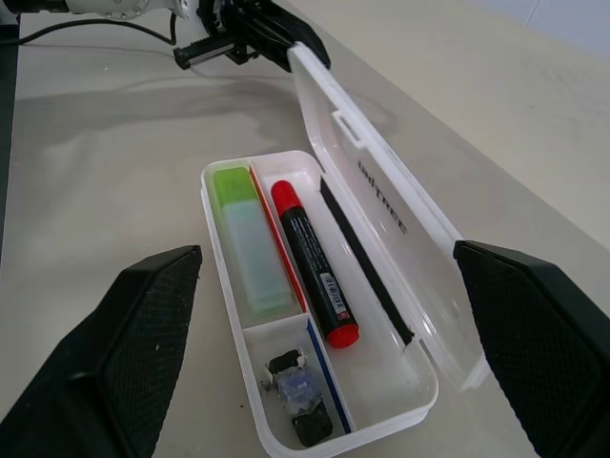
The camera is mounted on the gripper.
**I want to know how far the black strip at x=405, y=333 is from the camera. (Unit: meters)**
0.215

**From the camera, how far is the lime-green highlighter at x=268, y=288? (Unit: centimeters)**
23.1

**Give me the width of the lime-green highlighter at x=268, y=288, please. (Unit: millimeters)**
27

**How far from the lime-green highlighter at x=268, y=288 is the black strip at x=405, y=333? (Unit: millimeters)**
85

